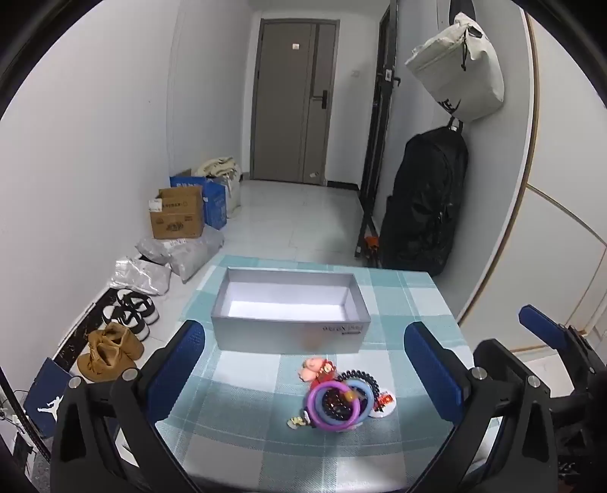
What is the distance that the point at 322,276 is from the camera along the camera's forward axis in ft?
1.09

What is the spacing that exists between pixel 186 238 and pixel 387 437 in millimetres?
1147

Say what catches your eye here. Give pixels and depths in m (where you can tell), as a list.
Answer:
- pink charm (313,368): 0.242 m
- checked tablecloth (243,448): 0.165 m
- black coil band (373,382)
- open silver box (290,336): 0.255 m
- purple ring (323,413)
- pale blue ring (360,398)

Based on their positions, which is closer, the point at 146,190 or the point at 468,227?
the point at 468,227

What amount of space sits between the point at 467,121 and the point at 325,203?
1646 mm

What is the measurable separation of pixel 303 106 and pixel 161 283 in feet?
7.09

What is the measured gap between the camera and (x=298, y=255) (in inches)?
50.17

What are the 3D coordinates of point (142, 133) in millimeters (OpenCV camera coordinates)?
(-773, -606, 810)

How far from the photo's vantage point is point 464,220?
1.640 ft

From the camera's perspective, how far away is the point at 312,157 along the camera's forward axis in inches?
93.08

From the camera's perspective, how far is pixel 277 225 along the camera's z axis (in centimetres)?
157.7

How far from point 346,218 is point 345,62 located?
1.71 meters

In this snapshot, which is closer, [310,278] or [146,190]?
[310,278]

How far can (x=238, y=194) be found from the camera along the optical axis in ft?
5.40

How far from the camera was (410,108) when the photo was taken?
0.89 metres

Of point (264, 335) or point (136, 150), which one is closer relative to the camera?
point (264, 335)

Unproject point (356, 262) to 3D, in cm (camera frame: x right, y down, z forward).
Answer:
(29.3, 1.9, 125.4)

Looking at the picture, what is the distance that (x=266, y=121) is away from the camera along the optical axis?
2.19 metres
